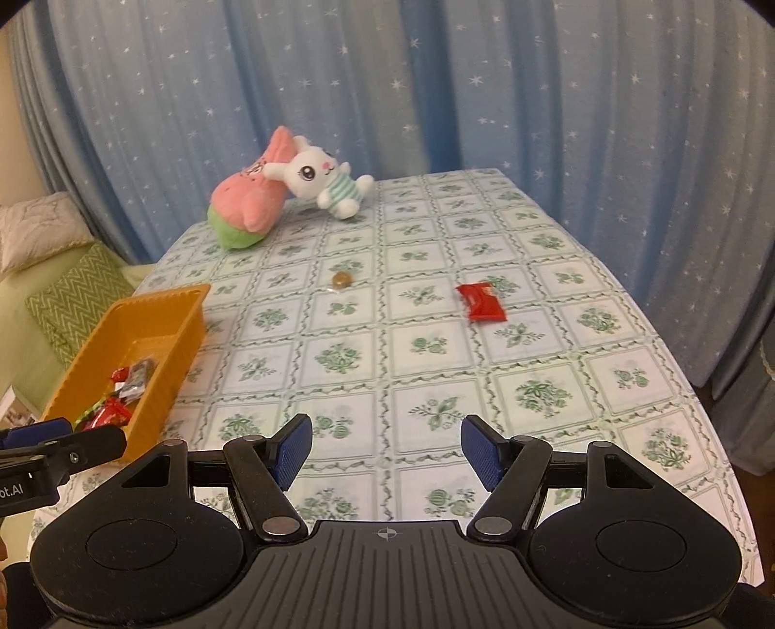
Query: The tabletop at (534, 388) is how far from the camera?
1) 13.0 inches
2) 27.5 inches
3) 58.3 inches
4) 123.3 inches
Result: 1
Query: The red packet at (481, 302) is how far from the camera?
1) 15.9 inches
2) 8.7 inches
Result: 1
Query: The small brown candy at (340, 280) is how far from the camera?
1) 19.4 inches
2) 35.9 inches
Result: 1
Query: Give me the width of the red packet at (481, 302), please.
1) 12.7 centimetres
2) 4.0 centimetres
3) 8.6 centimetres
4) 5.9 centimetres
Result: 2
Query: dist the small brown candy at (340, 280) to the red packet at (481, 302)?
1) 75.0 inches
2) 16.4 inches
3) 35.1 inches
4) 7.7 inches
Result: 4
